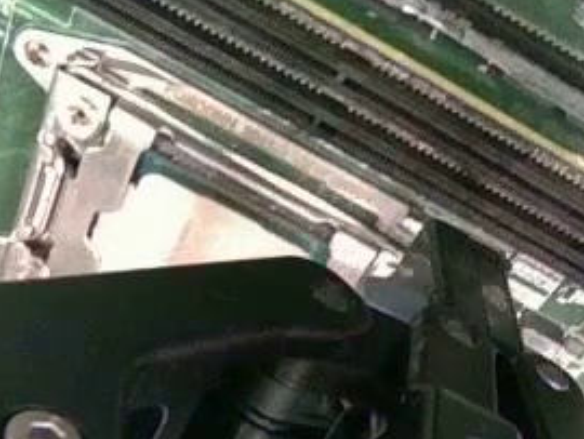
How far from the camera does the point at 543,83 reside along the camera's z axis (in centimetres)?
13.9

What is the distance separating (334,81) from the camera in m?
0.16

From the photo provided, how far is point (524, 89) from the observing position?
0.14m

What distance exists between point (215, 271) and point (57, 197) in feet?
0.30

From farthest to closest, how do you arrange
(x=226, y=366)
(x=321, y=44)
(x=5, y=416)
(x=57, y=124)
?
(x=57, y=124) > (x=321, y=44) > (x=226, y=366) > (x=5, y=416)

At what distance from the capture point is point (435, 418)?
9.2 cm

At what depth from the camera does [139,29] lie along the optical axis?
0.17m

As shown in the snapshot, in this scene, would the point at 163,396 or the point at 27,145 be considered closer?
the point at 163,396

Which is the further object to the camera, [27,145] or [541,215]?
[27,145]

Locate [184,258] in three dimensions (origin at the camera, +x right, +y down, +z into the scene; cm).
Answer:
(-2.3, 0.9, 19.4)

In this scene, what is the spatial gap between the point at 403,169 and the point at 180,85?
46 mm

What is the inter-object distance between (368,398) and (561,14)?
0.250ft

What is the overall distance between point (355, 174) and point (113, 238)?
0.06 meters

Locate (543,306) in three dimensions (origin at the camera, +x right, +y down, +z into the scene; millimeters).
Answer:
(55, 19, 180)

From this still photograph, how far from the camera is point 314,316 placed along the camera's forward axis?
0.11m

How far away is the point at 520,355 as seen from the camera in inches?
5.05

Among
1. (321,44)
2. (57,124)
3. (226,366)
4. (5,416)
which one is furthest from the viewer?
(57,124)

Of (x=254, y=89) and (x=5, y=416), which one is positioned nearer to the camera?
(x=5, y=416)

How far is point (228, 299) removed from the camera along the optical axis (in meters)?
0.10

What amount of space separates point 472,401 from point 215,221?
0.285ft

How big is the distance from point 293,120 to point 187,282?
7.1cm

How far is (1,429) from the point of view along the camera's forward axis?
0.07m

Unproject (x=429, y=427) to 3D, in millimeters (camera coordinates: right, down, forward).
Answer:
(15, 22, 90)
